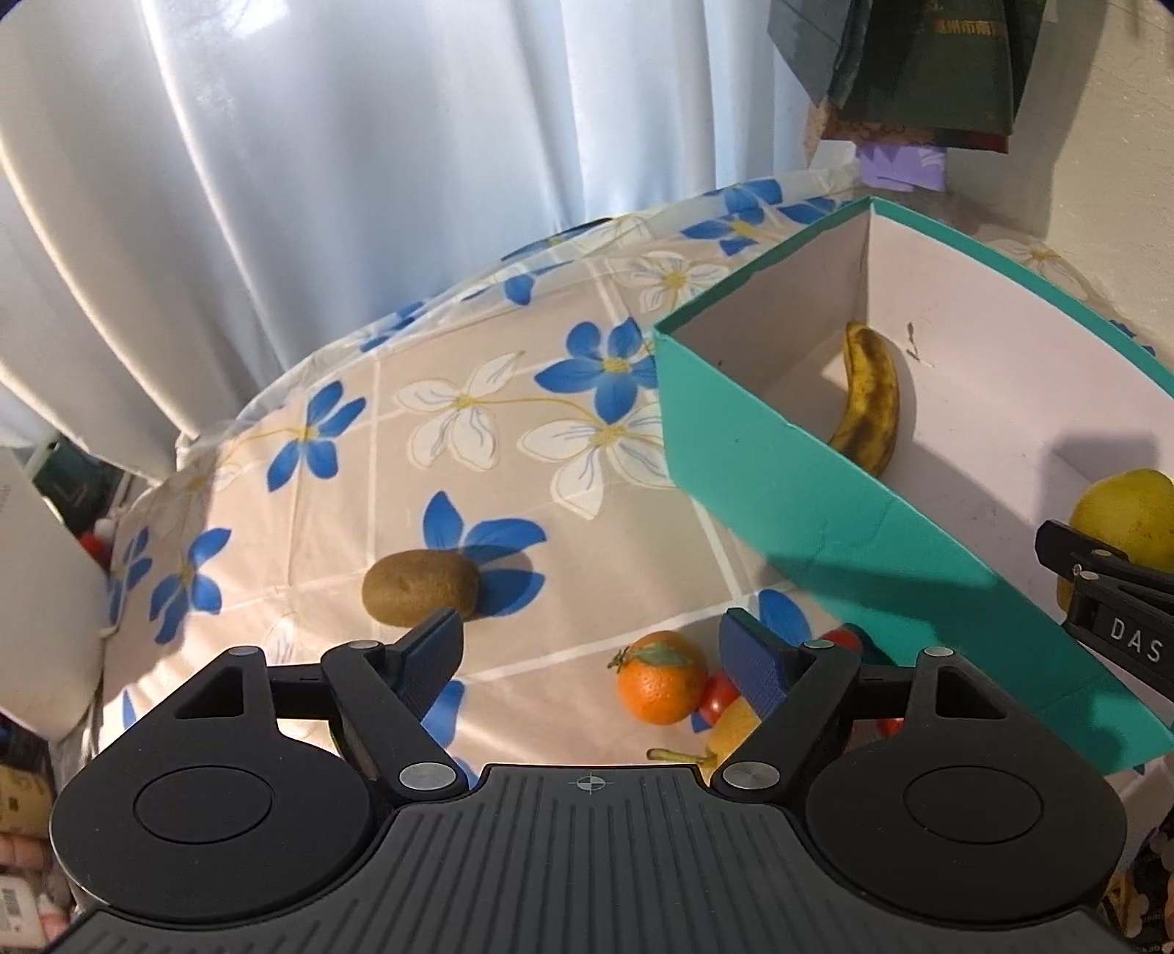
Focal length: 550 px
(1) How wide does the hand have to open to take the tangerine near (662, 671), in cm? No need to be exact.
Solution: 4 centimeters.
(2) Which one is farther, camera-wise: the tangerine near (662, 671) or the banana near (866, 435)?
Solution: The banana.
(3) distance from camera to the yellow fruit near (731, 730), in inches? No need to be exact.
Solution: 7 inches.
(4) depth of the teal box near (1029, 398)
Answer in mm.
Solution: 273 millimeters.
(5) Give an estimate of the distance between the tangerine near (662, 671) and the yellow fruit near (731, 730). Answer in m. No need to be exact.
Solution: 0.04 meters.
